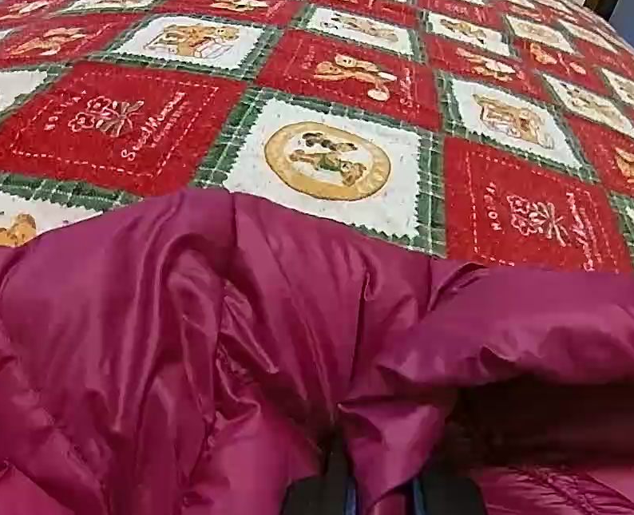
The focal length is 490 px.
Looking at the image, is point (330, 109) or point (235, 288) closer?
point (235, 288)

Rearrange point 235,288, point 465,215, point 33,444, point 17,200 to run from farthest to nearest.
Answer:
1. point 465,215
2. point 17,200
3. point 235,288
4. point 33,444

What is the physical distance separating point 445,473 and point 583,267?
0.138 m

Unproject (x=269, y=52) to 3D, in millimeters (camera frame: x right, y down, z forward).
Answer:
(-30, -120, 271)

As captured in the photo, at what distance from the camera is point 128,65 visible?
0.780 feet

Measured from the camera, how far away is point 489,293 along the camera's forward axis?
10.6cm

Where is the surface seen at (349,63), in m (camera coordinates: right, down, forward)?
(0.017, -0.116, 0.277)

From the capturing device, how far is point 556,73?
14.83 inches

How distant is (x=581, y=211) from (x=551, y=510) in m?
0.163

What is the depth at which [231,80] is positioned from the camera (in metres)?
0.237

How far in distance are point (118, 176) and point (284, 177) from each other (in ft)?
0.207

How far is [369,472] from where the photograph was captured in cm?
8.9

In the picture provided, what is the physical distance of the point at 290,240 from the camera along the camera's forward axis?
123 millimetres

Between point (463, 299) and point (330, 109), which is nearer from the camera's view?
point (463, 299)

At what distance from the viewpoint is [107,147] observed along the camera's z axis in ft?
0.600

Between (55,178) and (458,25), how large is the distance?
1.230 feet

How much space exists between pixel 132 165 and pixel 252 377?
0.353ft

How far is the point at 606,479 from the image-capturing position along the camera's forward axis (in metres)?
0.102

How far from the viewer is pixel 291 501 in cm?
8.5

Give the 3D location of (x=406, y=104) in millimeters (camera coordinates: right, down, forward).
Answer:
(46, -82, 251)

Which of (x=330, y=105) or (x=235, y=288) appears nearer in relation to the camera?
(x=235, y=288)

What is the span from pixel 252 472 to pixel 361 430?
25 millimetres

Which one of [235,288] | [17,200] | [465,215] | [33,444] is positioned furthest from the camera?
[465,215]
